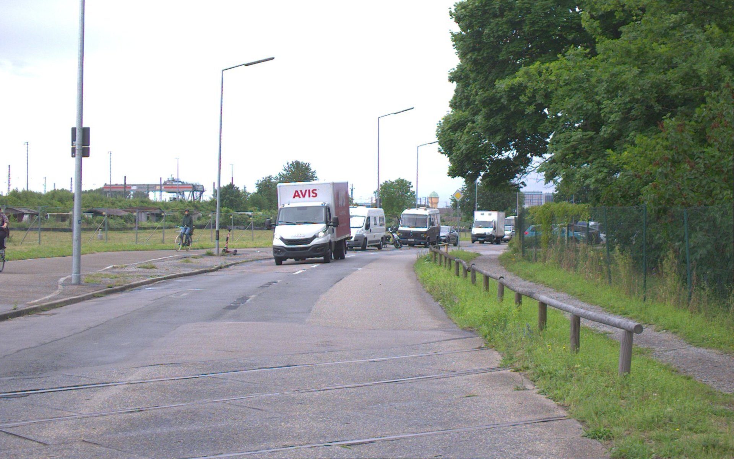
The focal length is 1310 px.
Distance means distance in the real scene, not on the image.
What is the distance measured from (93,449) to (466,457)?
2516 millimetres

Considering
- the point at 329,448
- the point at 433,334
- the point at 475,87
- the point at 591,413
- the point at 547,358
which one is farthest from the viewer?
the point at 475,87

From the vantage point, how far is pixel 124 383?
1215 centimetres

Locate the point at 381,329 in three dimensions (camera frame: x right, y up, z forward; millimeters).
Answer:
(230, -1430, 18104)

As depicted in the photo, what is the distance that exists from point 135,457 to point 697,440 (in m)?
3.77

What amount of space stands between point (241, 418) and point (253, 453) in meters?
1.49

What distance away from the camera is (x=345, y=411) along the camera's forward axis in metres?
10.4

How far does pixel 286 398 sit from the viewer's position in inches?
438

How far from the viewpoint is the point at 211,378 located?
41.2ft

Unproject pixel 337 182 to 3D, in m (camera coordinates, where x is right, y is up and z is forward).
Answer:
(-1.00, 1.58, 48.89)

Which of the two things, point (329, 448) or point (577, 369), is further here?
point (577, 369)

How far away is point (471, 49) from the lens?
4375cm

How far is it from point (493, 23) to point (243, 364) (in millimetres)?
30239

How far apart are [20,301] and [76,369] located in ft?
31.2

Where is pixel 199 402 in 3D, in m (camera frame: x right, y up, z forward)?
(-1.37, -1.47, 10.91)

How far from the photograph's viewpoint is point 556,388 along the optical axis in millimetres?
11521

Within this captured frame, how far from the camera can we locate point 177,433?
933cm

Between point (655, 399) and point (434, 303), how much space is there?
1294 cm

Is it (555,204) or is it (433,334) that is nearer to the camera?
(433,334)

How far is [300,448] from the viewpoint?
8833 mm

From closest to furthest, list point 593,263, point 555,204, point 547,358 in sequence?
1. point 547,358
2. point 593,263
3. point 555,204

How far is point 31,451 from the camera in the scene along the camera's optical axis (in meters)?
8.61

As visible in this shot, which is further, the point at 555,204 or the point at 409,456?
the point at 555,204
